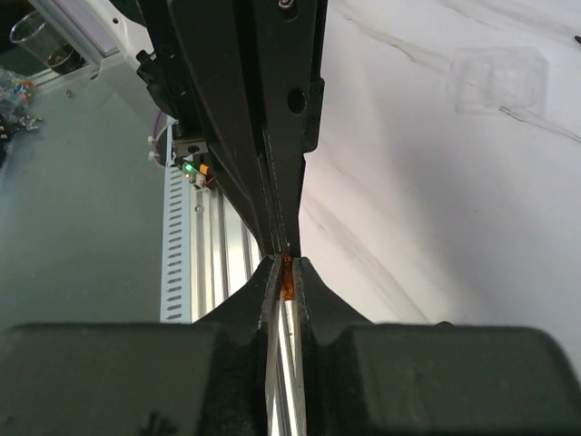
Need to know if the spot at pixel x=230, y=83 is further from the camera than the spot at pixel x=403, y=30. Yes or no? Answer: no
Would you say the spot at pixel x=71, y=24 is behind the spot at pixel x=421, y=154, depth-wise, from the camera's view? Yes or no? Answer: yes
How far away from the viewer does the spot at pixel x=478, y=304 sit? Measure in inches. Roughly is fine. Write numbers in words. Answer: twelve inches
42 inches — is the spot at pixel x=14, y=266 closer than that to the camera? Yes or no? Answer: yes
